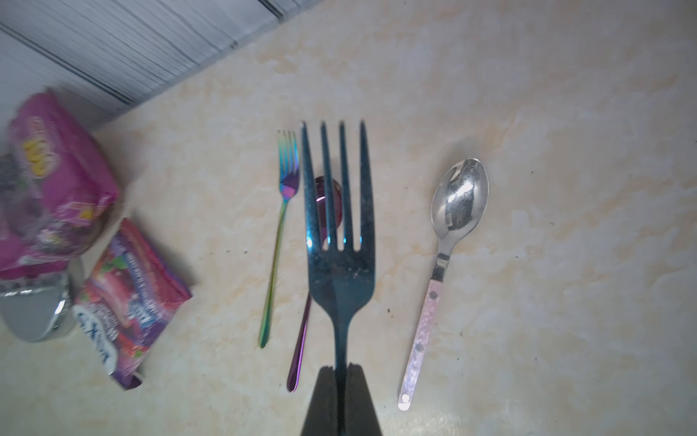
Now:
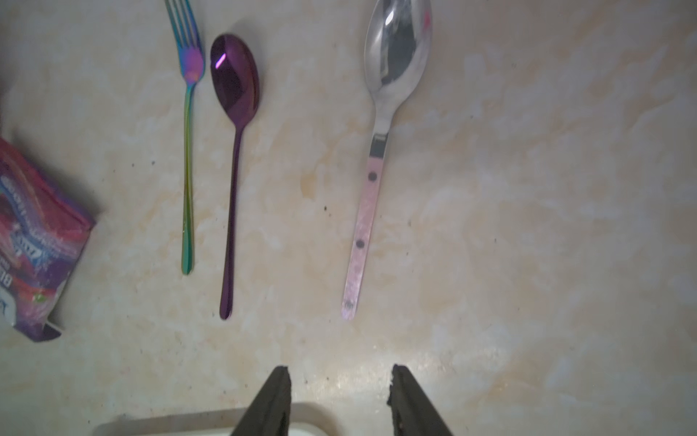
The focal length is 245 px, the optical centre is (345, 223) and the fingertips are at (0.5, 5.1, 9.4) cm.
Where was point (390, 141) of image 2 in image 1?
[449, 267]
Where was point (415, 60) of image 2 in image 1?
[474, 218]
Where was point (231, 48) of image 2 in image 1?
[328, 187]
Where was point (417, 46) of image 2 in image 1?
[477, 212]
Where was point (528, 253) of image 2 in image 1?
[565, 375]
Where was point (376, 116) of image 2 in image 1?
[439, 247]
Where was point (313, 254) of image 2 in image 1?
[375, 347]
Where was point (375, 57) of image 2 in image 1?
[443, 215]
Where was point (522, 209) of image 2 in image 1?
[559, 337]
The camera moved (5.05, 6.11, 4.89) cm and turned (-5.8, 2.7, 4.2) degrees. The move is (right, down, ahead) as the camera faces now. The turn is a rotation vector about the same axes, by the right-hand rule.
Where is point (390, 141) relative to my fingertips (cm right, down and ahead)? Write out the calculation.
Same point in image 1: (449, 267)
Lens distortion: small, but non-square pixels can throw off triangulation
Depth by eye ≈ 17.5 cm
Right of the camera ≈ 3.3 cm
Down from the camera ≈ -5.5 cm
From the fingertips = (right, down, depth) - fingertips = (3.3, -5.5, 17.5) - (0.5, 5.1, 9.4) = (2.8, -10.6, 8.1) cm
Would closing now pinch that exact spot? no
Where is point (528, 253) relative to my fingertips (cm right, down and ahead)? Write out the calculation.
Same point in image 1: (565, 375)
Lens distortion: small, but non-square pixels can throw off triangulation
Depth by eye ≈ 16.6 cm
Right of the camera ≈ 12.5 cm
Down from the camera ≈ 1.9 cm
From the fingertips = (right, down, depth) - fingertips = (12.5, 1.9, 16.6) - (0.5, 5.1, 9.4) = (12.0, -3.2, 7.2) cm
Would closing now pinch that exact spot? no
